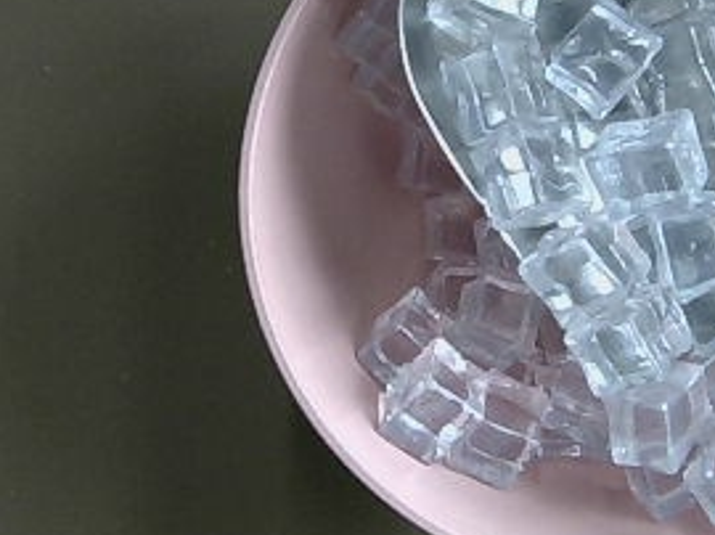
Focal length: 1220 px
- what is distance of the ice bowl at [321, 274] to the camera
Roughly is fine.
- Around 35cm
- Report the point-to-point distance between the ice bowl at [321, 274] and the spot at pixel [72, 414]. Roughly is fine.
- Around 12cm
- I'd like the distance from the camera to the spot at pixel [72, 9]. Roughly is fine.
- Around 42cm
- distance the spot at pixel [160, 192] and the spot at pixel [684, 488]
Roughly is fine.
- Around 20cm
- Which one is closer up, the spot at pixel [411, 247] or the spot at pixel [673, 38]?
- The spot at pixel [673, 38]
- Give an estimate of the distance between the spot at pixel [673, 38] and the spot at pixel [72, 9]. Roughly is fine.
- Around 22cm
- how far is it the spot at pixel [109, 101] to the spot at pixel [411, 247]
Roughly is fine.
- Around 12cm
